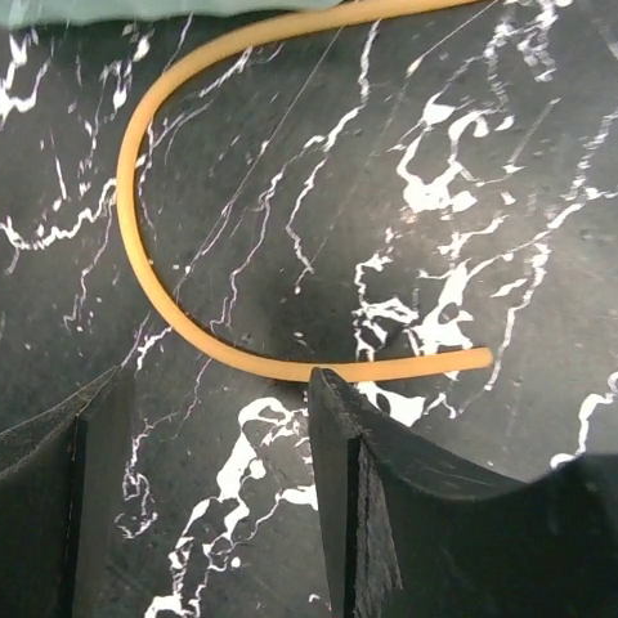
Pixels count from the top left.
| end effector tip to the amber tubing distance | 0.145 metres |
